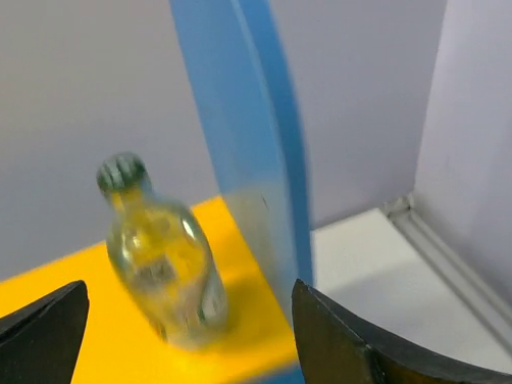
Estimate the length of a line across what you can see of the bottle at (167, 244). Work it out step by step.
Real span ≈ 6.1 cm
Opposite edges: (118, 277), (198, 224)
Apparent span = √((198 − 118)² + (277 − 224)²) = 96 px
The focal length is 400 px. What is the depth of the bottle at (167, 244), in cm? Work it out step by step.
Depth = focal length × real span / apparent span = 400 × 6.1 / 96 = 25.4 cm
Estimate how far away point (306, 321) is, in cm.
12.6
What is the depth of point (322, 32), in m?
0.490
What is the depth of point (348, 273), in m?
0.654
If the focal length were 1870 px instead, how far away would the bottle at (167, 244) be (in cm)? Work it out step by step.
Depth = focal length × real span / apparent span = 1870 × 6.1 / 96 = 118.8 cm
